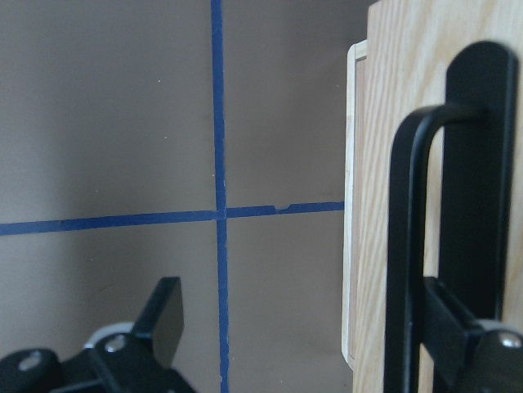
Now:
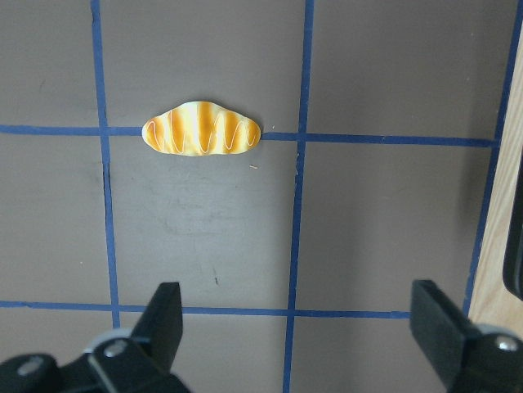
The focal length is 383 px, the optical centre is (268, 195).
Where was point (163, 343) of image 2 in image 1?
on the gripper
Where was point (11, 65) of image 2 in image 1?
out of view
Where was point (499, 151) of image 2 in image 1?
[226, 223]
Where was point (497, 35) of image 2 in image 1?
[193, 80]
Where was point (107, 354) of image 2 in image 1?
on the gripper
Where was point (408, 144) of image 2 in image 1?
[98, 227]
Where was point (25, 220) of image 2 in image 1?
out of view
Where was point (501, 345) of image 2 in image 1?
on the gripper
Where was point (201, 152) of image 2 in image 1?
out of view
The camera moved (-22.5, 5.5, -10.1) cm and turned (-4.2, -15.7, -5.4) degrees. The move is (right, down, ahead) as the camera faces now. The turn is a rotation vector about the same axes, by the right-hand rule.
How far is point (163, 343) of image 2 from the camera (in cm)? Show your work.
In image 1: it moves with the camera, so can't triangulate
Depth by eye ≈ 12.0 cm
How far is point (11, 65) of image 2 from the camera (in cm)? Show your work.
In image 1: out of view, so can't triangulate
Depth by eye ≈ 44.0 cm
